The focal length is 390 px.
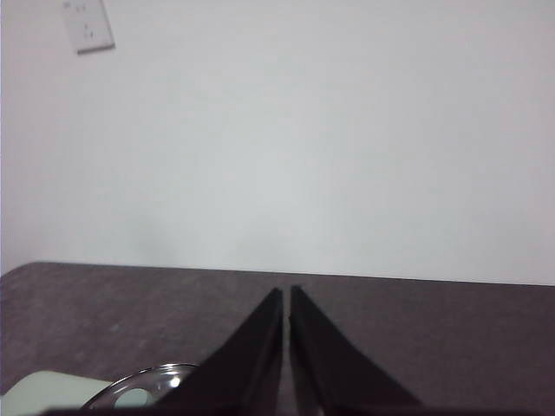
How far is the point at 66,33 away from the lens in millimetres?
755

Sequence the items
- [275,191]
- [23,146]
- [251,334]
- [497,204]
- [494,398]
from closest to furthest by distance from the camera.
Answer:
[251,334] → [494,398] → [497,204] → [275,191] → [23,146]

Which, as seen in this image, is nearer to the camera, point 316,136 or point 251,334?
point 251,334

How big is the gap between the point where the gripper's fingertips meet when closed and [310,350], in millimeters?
41

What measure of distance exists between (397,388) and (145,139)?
0.800 metres

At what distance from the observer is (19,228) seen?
0.975 meters

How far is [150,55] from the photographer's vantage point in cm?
72.7

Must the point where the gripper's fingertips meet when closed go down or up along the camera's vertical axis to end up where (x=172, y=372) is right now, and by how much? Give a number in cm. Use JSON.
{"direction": "down", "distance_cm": 13.1}

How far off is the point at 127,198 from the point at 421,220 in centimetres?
61.0

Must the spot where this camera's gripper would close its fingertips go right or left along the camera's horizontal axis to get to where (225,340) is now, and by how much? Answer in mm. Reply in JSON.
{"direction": "left", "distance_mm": 98}

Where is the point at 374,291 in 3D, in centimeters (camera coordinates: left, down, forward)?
(-16.4, 15.5, 71.3)

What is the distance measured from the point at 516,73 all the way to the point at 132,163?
2.338ft

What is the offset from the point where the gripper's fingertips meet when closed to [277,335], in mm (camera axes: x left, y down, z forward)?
(3, 3, -24)

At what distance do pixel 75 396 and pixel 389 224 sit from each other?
53.5 cm

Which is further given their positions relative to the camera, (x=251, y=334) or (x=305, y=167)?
(x=305, y=167)

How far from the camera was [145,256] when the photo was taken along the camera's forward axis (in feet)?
2.973

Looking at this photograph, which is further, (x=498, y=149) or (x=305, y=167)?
(x=305, y=167)

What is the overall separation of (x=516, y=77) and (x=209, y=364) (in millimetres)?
663

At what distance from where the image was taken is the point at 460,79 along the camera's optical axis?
607 millimetres

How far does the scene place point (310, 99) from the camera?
2.221 feet

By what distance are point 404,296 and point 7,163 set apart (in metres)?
0.916

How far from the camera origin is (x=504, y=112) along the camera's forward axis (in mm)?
604

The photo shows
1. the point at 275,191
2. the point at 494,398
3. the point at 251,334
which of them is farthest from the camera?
the point at 275,191

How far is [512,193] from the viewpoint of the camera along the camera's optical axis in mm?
630

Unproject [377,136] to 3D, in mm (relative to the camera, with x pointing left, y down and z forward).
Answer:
(-159, -120, 666)

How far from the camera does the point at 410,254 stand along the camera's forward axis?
2.358ft

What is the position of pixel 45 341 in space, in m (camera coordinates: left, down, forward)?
(0.422, 0.240, 0.694)
